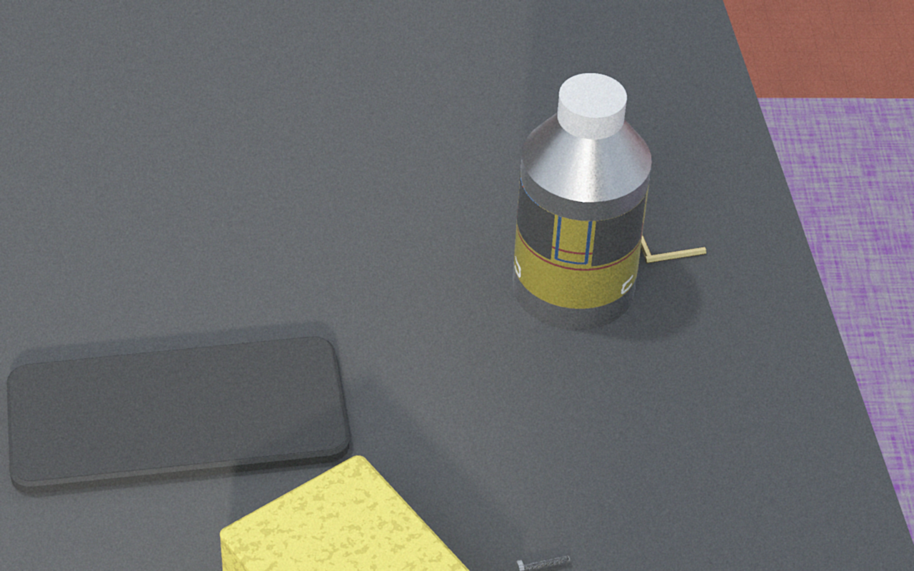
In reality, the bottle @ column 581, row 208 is 5.8 cm wide.
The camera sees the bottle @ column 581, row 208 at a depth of 100.0 cm.
